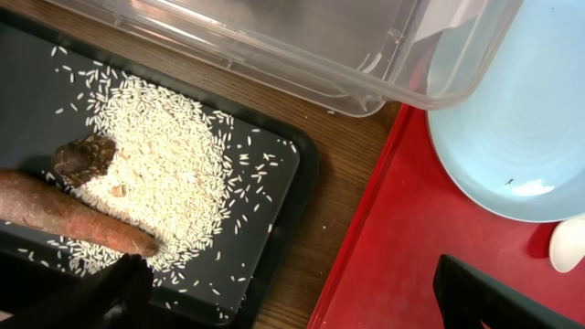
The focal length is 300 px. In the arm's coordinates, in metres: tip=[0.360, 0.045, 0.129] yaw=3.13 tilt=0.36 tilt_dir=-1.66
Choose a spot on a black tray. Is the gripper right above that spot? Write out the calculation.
Black tray: at (265, 265)
Spot straight below the gripper: (286, 192)
Gap right in the image ~ -0.016 m
Gap up in the image ~ -0.058 m
Image right, in the arm's axes = (cos(yaw), sin(yaw)) = (cos(3.13), sin(3.13)) = (-1.000, 0.012)
Image up, in the arm's axes = (-sin(yaw), cos(yaw)) = (-0.012, -1.000)
Move = gap right * image right + gap up * image up = -0.016 * (-1.000, 0.012) + (-0.058) * (-0.012, -1.000) = (0.017, 0.058) m
New position = tip + move = (0.360, 0.045) + (0.017, 0.058) = (0.377, 0.103) m
Length of the move = sqrt(0.017**2 + 0.058**2) = 0.060 m
Lined up (within 0.02 m)? 0.060 >= 0.02, so no
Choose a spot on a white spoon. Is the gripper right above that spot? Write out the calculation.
White spoon: at (569, 245)
Spot straight below the gripper: (286, 192)
Gap right in the image ~ 0.222 m
Gap up in the image ~ -0.040 m
Image right, in the arm's axes = (cos(yaw), sin(yaw)) = (cos(3.13), sin(3.13)) = (-1.000, 0.012)
Image up, in the arm's axes = (-sin(yaw), cos(yaw)) = (-0.012, -1.000)
Move = gap right * image right + gap up * image up = 0.222 * (-1.000, 0.012) + (-0.040) * (-0.012, -1.000) = (-0.222, 0.043) m
New position = tip + move = (0.360, 0.045) + (-0.222, 0.043) = (0.138, 0.088) m
Length of the move = sqrt((-0.222)**2 + 0.043**2) = 0.226 m
Lined up (within 0.02 m)? 0.226 >= 0.02, so no
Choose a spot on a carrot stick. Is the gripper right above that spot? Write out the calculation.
Carrot stick: at (73, 219)
Spot straight below the gripper: (286, 192)
Gap right in the image ~ -0.150 m
Gap up in the image ~ -0.016 m
Image right, in the arm's axes = (cos(yaw), sin(yaw)) = (cos(3.13), sin(3.13)) = (-1.000, 0.012)
Image up, in the arm's axes = (-sin(yaw), cos(yaw)) = (-0.012, -1.000)
Move = gap right * image right + gap up * image up = -0.150 * (-1.000, 0.012) + (-0.016) * (-0.012, -1.000) = (0.150, 0.014) m
New position = tip + move = (0.360, 0.045) + (0.150, 0.014) = (0.510, 0.059) m
Length of the move = sqrt(0.150**2 + 0.014**2) = 0.151 m
Lined up (within 0.02 m)? 0.151 >= 0.02, so no
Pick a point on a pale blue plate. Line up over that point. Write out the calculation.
Pale blue plate: at (512, 128)
Spot straight below the gripper: (286, 192)
Gap right in the image ~ 0.172 m
Gap up in the image ~ 0.051 m
Image right, in the arm's axes = (cos(yaw), sin(yaw)) = (cos(3.13), sin(3.13)) = (-1.000, 0.012)
Image up, in the arm's axes = (-sin(yaw), cos(yaw)) = (-0.012, -1.000)
Move = gap right * image right + gap up * image up = 0.172 * (-1.000, 0.012) + 0.051 * (-0.012, -1.000) = (-0.173, -0.049) m
New position = tip + move = (0.360, 0.045) + (-0.173, -0.049) = (0.187, -0.004) m
Length of the move = sqrt((-0.173)**2 + (-0.049)**2) = 0.180 m
Lined up before moving (within 0.02 m)? 0.180 >= 0.02, so no
